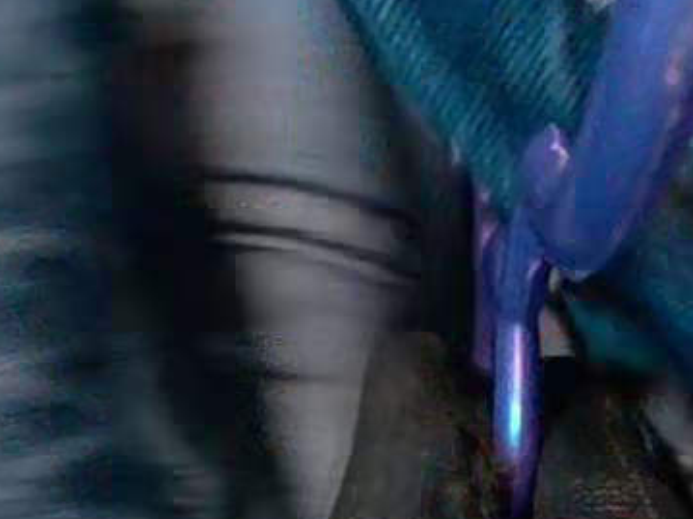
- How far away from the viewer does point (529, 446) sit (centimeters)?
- 6.8 cm
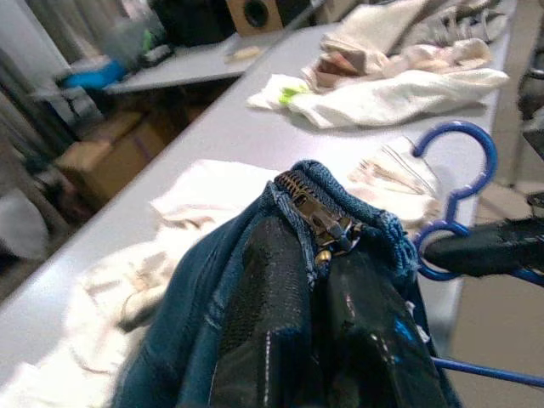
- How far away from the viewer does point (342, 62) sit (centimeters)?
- 71.4 cm
